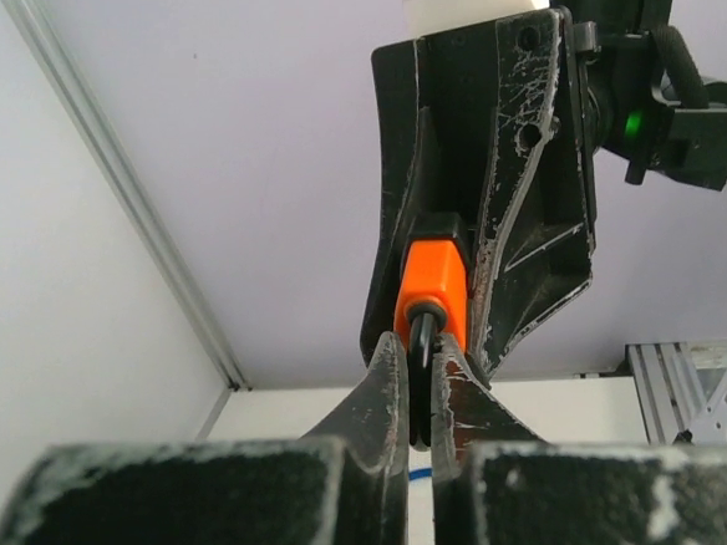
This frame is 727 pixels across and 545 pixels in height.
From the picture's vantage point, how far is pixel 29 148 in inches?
27.59

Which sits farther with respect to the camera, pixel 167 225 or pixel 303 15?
pixel 167 225

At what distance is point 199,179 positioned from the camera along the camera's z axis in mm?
858

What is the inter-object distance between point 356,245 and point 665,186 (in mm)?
458

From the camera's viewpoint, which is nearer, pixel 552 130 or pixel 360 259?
pixel 552 130

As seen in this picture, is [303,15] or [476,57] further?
[303,15]

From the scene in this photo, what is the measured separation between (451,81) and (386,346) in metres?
0.101

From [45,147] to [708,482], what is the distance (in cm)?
82.1

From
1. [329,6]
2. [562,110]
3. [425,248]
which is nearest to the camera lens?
[425,248]

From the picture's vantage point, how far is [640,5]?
0.219 meters

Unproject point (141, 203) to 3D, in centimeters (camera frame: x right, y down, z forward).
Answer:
(-33.3, -10.5, 86.0)

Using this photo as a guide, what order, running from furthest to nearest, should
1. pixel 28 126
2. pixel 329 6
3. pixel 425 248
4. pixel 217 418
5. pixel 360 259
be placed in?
pixel 217 418 > pixel 360 259 > pixel 28 126 > pixel 329 6 > pixel 425 248

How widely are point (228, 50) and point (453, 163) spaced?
24.85 inches

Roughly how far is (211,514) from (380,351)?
9.5 cm

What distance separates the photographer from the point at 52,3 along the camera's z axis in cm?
74.5

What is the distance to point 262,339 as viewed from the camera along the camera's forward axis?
1.038 metres

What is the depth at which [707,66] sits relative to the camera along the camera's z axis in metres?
0.568

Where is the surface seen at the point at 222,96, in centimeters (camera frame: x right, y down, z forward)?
(-19.1, -24.2, 76.5)

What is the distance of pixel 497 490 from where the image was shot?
0.032 m

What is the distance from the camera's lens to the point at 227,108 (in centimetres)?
77.3

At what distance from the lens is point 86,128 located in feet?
2.568

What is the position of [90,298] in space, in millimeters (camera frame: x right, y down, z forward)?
(-361, 35, 763)

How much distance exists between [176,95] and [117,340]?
35.4 centimetres
